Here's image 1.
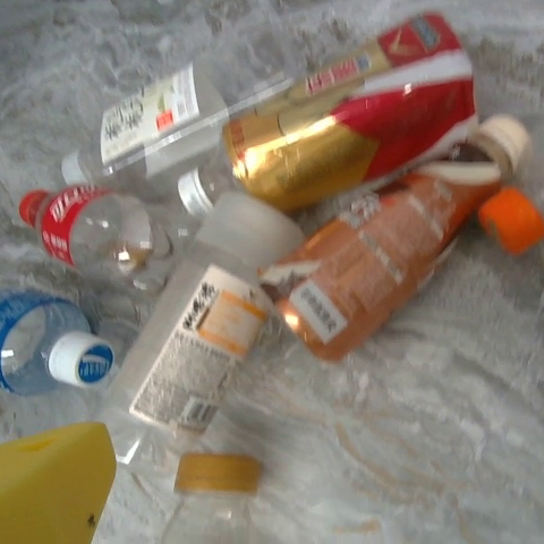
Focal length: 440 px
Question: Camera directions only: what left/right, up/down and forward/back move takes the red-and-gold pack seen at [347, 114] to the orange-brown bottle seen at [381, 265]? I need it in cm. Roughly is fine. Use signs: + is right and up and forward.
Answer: [1, -8, -3]

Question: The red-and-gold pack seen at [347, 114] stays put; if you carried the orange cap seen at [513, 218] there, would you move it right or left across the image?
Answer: left

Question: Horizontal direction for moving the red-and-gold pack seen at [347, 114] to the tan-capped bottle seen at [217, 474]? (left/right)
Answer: left

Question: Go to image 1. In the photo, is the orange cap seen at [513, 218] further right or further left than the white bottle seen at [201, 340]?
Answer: right

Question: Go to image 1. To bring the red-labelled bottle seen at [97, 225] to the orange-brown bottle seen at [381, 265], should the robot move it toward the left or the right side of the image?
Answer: right

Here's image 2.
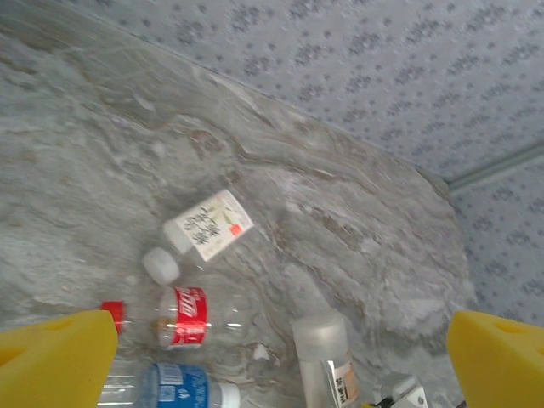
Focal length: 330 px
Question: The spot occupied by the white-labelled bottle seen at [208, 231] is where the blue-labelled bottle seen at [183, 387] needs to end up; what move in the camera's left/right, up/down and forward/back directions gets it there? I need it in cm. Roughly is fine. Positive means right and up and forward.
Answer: [1, 13, 8]

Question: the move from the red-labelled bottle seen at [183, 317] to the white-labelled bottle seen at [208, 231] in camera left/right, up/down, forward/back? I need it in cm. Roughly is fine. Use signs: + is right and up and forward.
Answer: [1, 8, 6]

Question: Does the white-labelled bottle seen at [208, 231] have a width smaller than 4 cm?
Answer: no

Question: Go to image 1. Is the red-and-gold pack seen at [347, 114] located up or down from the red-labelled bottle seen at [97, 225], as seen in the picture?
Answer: up

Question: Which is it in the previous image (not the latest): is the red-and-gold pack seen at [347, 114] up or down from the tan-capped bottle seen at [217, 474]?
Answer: up

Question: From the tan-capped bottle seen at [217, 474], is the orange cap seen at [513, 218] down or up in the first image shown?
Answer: up

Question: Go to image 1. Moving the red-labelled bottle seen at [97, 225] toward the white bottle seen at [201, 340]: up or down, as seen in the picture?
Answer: down

